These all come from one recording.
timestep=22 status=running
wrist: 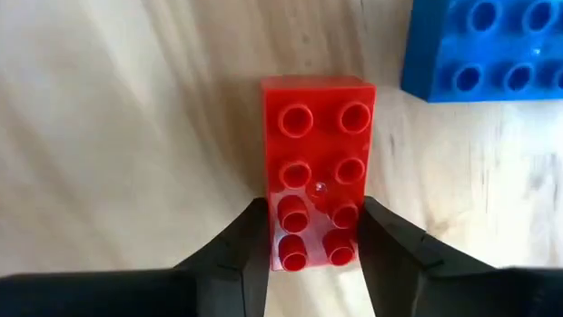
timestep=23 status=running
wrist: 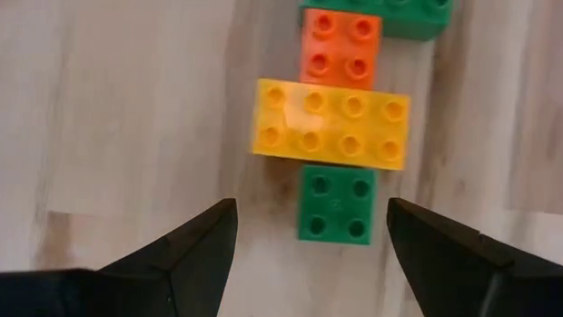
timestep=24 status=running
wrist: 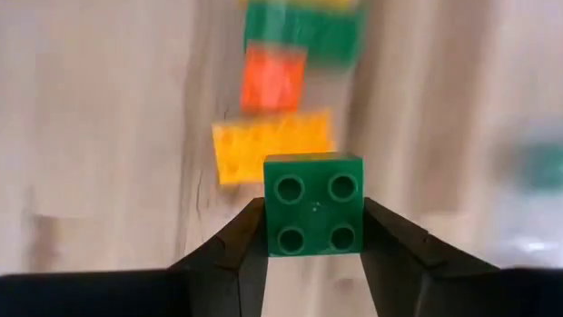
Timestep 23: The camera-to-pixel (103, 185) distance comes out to 14 centimetres.
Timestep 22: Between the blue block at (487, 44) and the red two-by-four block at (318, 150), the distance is 6 centimetres.
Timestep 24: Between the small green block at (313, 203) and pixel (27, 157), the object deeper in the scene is pixel (27, 157).
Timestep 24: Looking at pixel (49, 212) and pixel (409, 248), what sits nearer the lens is pixel (409, 248).
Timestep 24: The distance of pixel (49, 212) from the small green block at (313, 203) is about 17 centimetres.
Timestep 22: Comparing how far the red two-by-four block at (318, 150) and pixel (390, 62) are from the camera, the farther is pixel (390, 62).
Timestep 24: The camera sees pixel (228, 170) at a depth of 16 centimetres.
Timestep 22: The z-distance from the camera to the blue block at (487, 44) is 9 centimetres.
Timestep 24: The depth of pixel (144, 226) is 18 centimetres.
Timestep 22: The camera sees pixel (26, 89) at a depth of 10 centimetres.
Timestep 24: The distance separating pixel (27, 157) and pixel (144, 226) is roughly 8 centimetres.
